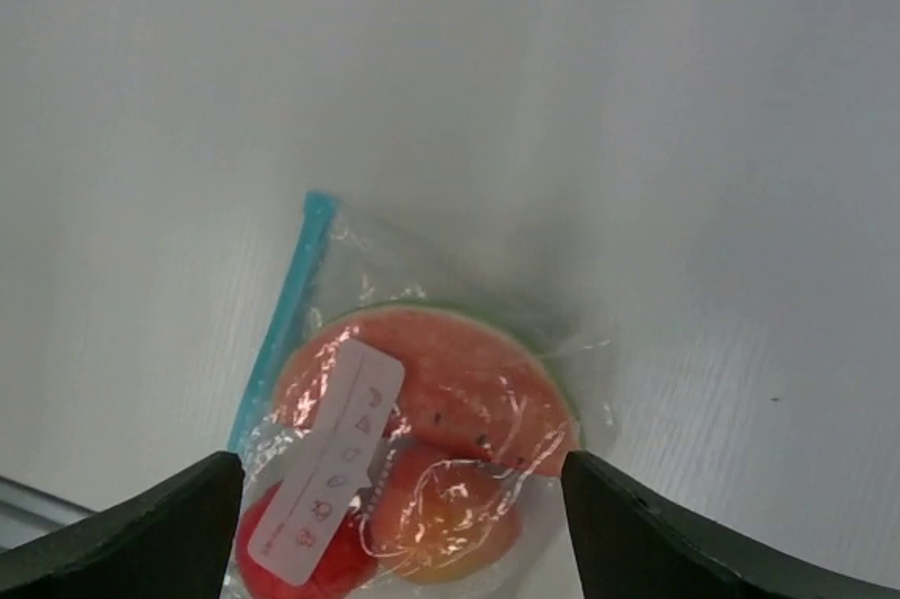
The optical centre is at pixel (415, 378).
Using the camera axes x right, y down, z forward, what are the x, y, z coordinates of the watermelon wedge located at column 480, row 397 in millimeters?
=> (27, 8, 259)
